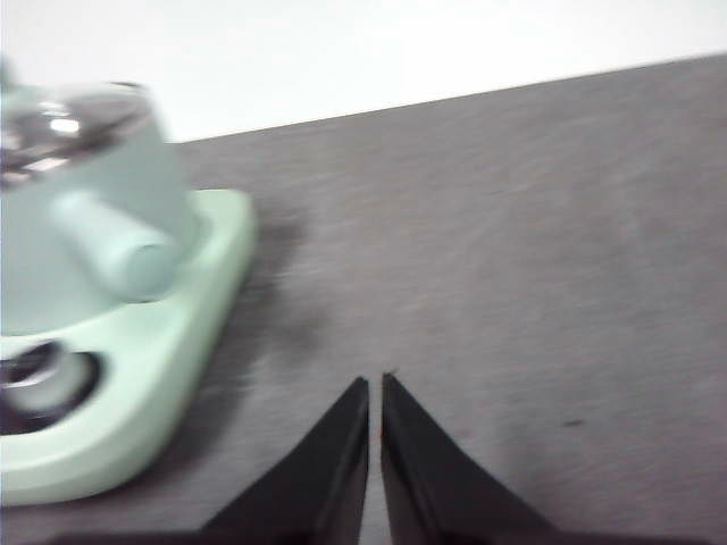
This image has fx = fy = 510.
Q: I need to line up with the lid. How far sideways? (in inches) Positive means right.
A: -7.3
Q: How far must the jaws travel forward to reach the level of the lid? (in inches)
A: 8.0
